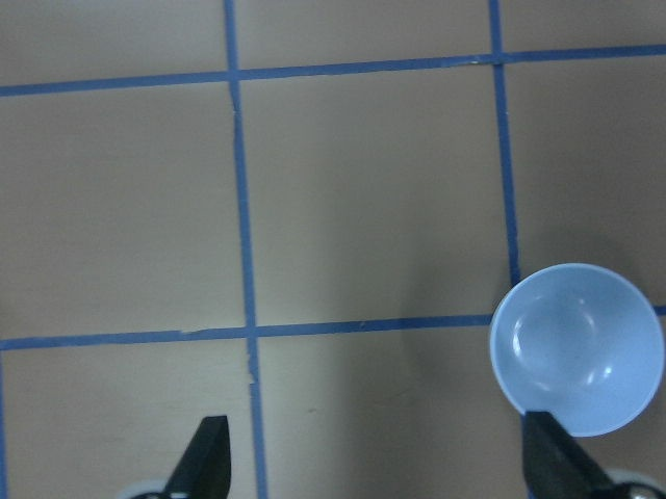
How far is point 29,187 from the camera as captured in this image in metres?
0.48

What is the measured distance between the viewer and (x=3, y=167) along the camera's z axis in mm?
483

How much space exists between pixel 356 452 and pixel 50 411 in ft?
0.99

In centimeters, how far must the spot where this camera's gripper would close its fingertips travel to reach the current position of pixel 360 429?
32.1

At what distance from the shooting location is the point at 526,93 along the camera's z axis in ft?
1.52

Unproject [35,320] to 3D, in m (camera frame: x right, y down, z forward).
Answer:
(-0.296, 0.069, 0.476)

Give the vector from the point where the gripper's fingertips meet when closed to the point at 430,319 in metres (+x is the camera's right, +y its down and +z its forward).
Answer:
(0.078, 0.008, 0.301)

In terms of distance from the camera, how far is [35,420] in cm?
47.4

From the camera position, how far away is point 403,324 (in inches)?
18.18

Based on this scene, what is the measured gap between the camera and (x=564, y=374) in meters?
0.45

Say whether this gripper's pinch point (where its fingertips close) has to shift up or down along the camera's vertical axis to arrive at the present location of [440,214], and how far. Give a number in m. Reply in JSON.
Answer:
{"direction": "up", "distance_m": 0.093}

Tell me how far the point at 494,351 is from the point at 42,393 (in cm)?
43.7

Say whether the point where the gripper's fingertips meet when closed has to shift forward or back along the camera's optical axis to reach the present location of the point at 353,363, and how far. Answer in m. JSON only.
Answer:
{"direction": "forward", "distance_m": 0.302}

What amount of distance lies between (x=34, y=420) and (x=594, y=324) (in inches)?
21.59

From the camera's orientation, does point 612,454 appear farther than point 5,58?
No

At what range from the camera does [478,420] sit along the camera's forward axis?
1.503 ft

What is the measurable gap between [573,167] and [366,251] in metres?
0.21

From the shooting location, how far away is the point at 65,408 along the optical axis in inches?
18.63

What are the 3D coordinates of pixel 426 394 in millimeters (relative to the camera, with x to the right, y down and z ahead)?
(86, 136, 460)

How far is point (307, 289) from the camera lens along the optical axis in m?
0.47

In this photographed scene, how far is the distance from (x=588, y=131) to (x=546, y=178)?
59mm

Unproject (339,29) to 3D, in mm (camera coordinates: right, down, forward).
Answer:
(4, -217, 472)

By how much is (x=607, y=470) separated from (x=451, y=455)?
0.15 metres
